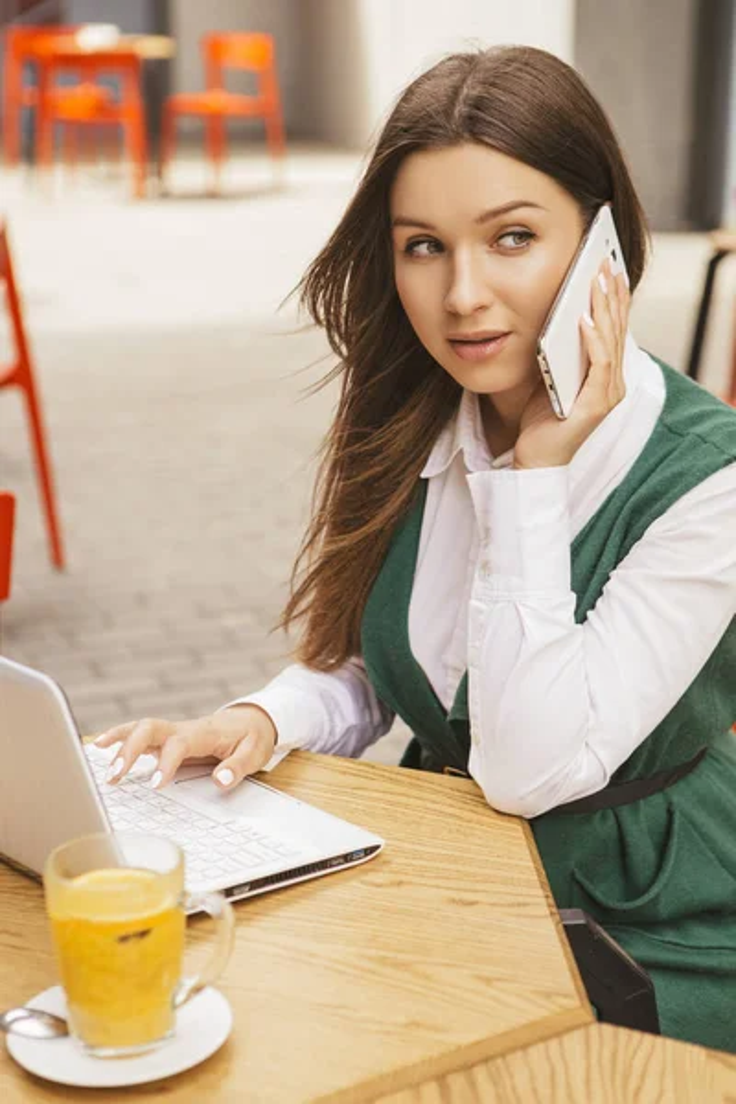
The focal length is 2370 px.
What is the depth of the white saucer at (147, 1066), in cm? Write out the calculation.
Edges: (5, 1037), (229, 1037)
Real span ~ 11.9 cm
Span in pixels = 229 - 5 = 224 px
Distance = focal length * real span / span in pixels = 2370 * 11.9 / 224 = 125.9 cm
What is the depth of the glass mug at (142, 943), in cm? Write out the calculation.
Edges: (135, 832), (135, 1053)
Real span ~ 11.5 cm
Span in pixels = 1053 - 832 = 221 px
Distance = focal length * real span / span in pixels = 2370 * 11.5 / 221 = 123.3 cm
